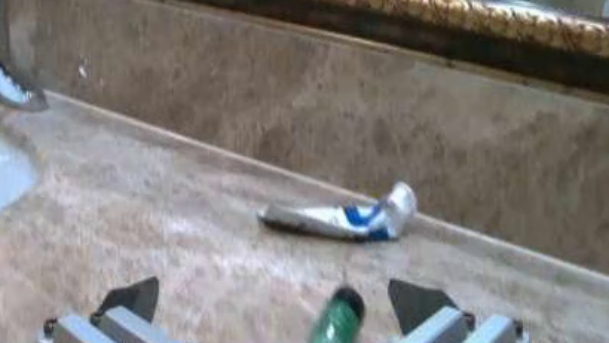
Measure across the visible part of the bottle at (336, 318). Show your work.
Actual size ≈ 2.3 cm
Endpoints: (323, 312), (358, 330)
Apparent size = sqrt((358 - 323)^2 + (330 - 312)^2) = 39 px
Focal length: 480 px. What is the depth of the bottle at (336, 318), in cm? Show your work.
Depth = focal length * actual size / apparent size = 480 * 2.3 / 39 = 28.3 cm
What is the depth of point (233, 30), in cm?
58.2
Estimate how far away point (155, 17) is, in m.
0.62
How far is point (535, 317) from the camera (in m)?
0.38
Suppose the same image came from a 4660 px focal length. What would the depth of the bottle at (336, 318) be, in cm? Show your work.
Depth = focal length * actual size / apparent size = 4660 * 2.3 / 39 = 274.8 cm
